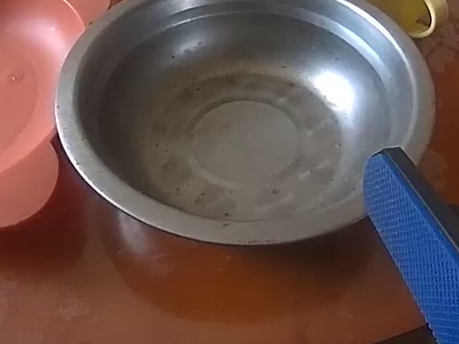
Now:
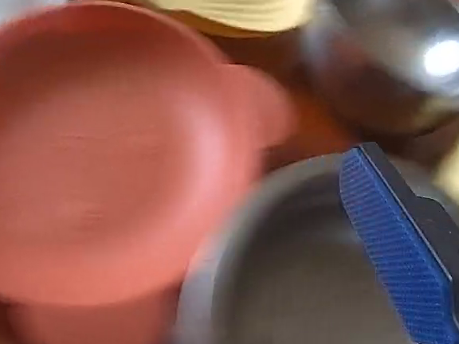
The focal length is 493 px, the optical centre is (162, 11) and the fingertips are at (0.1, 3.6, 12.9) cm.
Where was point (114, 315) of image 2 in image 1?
[15, 179]
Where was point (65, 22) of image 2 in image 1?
out of view
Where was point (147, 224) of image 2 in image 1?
[30, 119]
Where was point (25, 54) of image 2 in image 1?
out of view
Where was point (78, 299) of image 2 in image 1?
out of view
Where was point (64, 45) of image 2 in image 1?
out of view
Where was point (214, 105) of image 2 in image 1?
[49, 18]
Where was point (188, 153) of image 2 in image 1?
[43, 59]
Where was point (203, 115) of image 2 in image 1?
[45, 30]
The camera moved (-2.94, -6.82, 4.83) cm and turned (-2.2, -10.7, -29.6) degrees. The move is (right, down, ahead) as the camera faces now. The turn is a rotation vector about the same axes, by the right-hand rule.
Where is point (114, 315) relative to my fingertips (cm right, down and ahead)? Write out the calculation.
Match in image 1: (15, 179)
Lens distortion: too large to triangulate
Estimated depth: about 13.5 cm
Right of the camera: about -1.5 cm
Down from the camera: about 9.7 cm
From the fingertips = (right, down, depth) - fingertips = (-1.5, 9.7, 13.5) - (0.1, 3.6, 12.9) = (-1.6, 6.1, 0.6) cm
Between the fingers? no
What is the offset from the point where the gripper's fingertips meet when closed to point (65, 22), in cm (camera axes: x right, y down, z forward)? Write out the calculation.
Match in image 1: out of view, so can't triangulate
Estimated depth: about 23.7 cm
Right of the camera = (x - centre x) * depth / focal length = (65 - 162) * 23.7 / 493 = -4.7 cm
Down from the camera = (y - centre y) * depth / focal length = (22 - 11) * 23.7 / 493 = 0.5 cm
From the fingertips = (right, down, depth) - fingertips = (-4.7, 0.5, 23.7) - (0.1, 3.6, 12.9) = (-4.8, -3.1, 10.8) cm
Between the fingers? no
